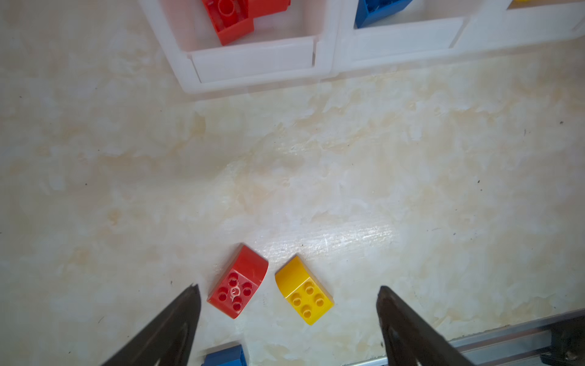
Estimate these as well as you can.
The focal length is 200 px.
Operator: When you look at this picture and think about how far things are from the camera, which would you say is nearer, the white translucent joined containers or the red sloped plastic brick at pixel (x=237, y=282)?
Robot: The white translucent joined containers
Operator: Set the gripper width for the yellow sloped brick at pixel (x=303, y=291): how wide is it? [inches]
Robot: 1.4 inches
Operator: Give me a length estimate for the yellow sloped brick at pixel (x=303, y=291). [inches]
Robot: 2.4 inches
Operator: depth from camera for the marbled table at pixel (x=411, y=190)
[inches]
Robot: 8.7 inches
